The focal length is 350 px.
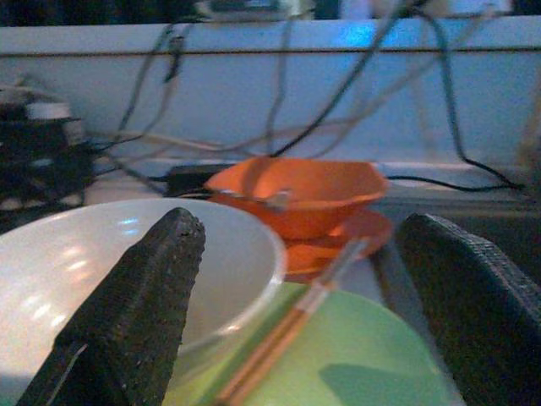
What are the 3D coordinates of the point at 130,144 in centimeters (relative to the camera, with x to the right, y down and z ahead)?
(-23.1, -9.4, 54.7)

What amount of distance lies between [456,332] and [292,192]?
1.175 feet

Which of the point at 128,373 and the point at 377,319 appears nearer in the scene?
the point at 128,373

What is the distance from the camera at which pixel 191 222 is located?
0.096 meters

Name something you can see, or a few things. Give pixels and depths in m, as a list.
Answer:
- white bowl [111,254]: 0.223 m

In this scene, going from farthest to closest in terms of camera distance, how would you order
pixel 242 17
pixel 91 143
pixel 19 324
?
pixel 91 143
pixel 242 17
pixel 19 324

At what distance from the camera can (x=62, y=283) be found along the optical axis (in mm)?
201

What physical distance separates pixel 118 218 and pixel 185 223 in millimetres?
163

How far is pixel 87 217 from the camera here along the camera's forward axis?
0.225m

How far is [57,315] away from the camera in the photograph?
0.191 metres

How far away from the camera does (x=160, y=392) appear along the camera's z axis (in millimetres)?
69

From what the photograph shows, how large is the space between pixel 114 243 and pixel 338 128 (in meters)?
0.367

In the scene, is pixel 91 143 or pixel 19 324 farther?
pixel 91 143

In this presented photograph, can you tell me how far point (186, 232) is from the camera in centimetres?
9.0

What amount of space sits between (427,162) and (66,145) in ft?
1.746

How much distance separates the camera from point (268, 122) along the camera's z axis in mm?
504

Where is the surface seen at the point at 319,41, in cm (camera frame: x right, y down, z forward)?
(6.2, -21.6, 45.5)

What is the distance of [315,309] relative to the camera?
0.781 ft
